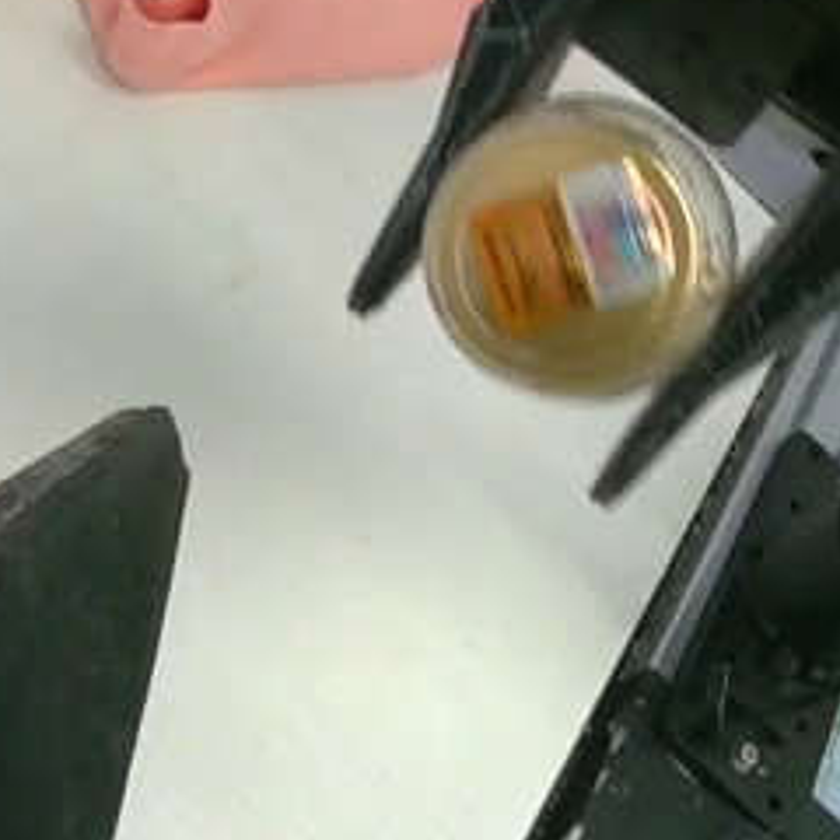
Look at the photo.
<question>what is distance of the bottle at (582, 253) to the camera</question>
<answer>189 mm</answer>
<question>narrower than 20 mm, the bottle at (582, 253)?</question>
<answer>nope</answer>
